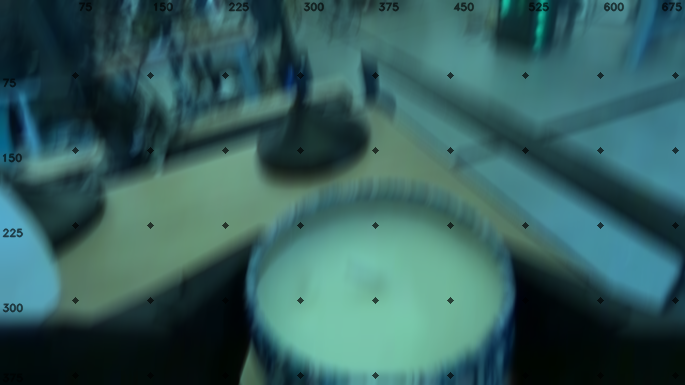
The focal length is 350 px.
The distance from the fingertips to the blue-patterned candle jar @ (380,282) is 3 cm.
